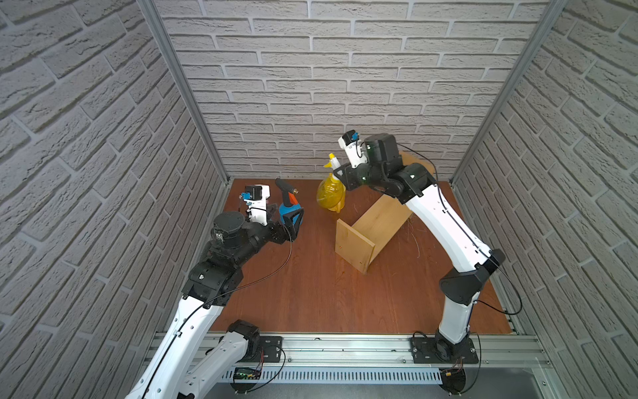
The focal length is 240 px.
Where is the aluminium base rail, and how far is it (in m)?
(318, 352), 0.774 m
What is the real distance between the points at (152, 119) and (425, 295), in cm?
108.2
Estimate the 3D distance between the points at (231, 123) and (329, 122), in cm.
41.8
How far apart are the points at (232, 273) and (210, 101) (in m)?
0.778
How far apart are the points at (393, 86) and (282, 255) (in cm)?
78.2
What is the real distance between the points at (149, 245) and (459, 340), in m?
0.930
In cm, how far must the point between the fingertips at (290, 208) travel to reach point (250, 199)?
13.8
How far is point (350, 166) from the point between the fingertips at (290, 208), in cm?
19.4
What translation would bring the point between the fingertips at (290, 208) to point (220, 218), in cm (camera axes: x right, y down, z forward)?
-10.6, 1.5, -18.1
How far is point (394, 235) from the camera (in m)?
0.947
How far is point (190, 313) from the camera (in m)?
0.420
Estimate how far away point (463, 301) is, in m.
0.501
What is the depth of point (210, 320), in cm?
44.0
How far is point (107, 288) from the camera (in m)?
0.600
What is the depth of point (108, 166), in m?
0.593
